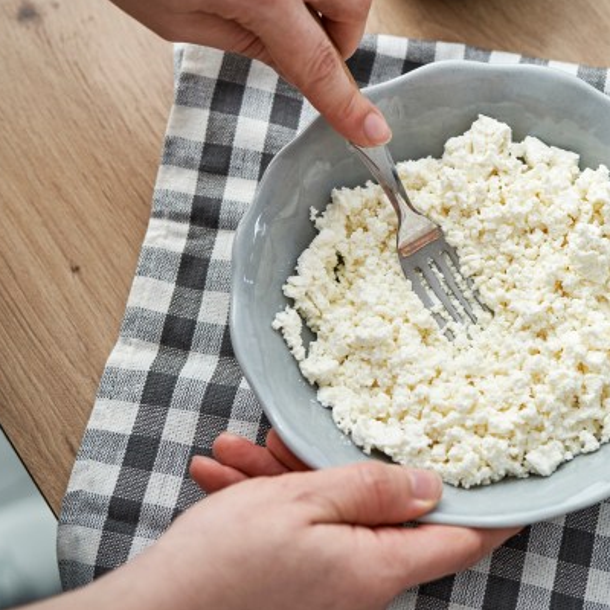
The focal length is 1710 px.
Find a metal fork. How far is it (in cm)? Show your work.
Location: (424, 250)
Opposite edges: (368, 148), (465, 324)
Size in the image = sqrt((465 - 368)**2 + (324 - 148)**2) = 201 px
Physical size ~ 8.0 cm
Distance = focal length * physical size / size in the image = 1710 * 8.0 / 201 = 68.1 cm
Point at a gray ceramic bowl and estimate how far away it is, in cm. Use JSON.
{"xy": [427, 131], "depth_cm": 70.7}
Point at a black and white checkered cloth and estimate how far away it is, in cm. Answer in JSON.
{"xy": [214, 397], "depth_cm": 69.7}
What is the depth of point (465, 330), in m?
0.68
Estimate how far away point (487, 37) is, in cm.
77.4
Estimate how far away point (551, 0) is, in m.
0.78
